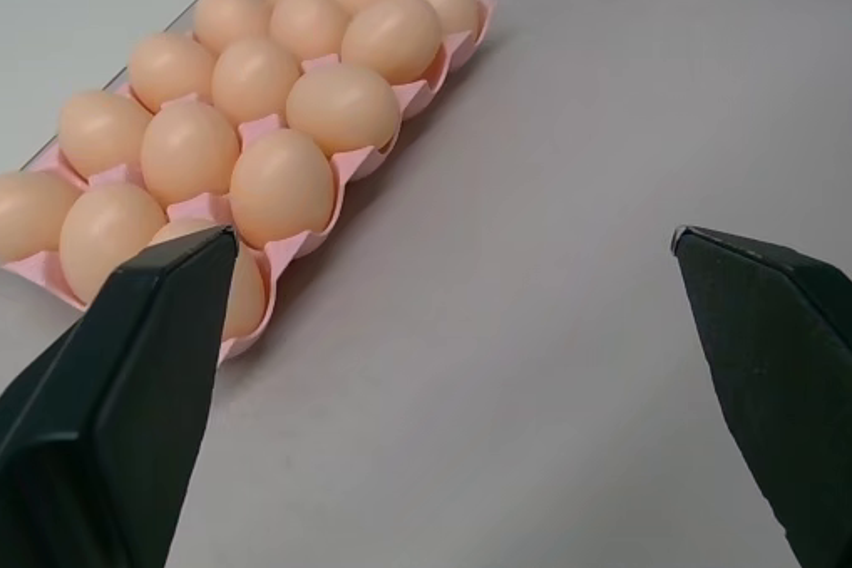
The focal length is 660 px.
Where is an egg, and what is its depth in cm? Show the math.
Position in the image: (283, 176)
Edge pixels: (230, 199), (331, 171)
Size in pixels = √((331 − 230)² + (199 − 171)²) = 105 px
Real size ≈ 3.9 cm
Distance from the camera = focal length × real size ÷ size in pixels = 660 × 3.9 ÷ 105 = 24.5 cm
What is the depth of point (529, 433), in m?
0.20
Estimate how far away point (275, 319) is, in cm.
24.9
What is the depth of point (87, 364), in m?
0.07
